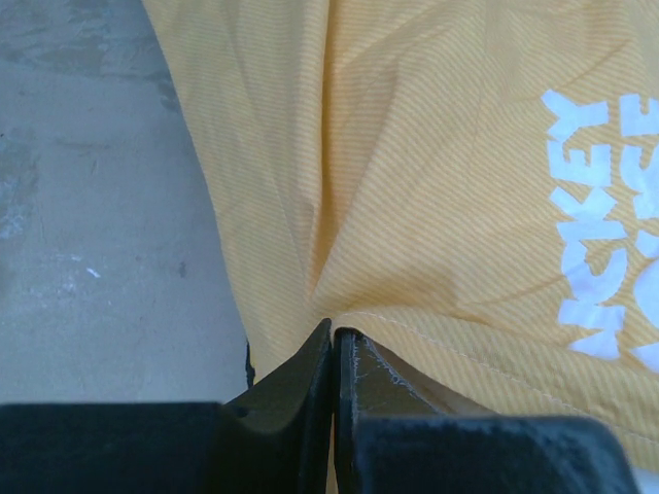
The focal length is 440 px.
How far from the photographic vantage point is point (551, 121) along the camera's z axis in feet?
0.61

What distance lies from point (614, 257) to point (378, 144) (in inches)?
4.15

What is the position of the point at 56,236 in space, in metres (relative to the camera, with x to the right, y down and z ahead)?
(-0.171, -0.007, 0.292)

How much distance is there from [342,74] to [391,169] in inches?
2.08

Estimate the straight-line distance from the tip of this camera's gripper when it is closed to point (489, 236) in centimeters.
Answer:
6.4

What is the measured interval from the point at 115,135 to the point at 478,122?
0.826 ft

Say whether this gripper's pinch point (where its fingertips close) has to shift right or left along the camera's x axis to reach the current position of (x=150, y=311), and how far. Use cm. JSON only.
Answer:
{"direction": "left", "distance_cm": 11.6}

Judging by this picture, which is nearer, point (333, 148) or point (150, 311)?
point (333, 148)

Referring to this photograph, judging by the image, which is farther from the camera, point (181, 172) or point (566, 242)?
point (181, 172)

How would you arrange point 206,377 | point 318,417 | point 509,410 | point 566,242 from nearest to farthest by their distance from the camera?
point 318,417, point 509,410, point 566,242, point 206,377

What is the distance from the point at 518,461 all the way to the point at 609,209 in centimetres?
18.0

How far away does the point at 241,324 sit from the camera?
29.0cm

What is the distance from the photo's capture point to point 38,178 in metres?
0.30

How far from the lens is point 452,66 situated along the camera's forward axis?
0.595 ft

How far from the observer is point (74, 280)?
285 millimetres

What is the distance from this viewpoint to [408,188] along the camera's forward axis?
0.16 metres

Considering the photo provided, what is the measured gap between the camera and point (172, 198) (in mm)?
310

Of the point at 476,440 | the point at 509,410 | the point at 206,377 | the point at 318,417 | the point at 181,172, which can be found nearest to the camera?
the point at 476,440

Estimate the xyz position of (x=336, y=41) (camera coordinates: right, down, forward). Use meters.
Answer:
(0.003, -0.088, 0.190)

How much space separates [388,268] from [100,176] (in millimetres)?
236

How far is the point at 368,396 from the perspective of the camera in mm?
83

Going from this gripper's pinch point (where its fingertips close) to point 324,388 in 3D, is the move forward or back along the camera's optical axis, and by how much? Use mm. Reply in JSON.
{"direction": "back", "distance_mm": 50}

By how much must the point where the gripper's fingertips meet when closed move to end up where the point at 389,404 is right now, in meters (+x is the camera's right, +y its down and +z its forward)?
(0.006, 0.003, -0.069)

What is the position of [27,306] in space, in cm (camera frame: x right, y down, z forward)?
(-18.0, 3.5, 27.7)

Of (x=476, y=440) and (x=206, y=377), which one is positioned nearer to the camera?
(x=476, y=440)

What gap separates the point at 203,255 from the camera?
30.1 cm

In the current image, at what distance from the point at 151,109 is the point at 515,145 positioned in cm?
25.9
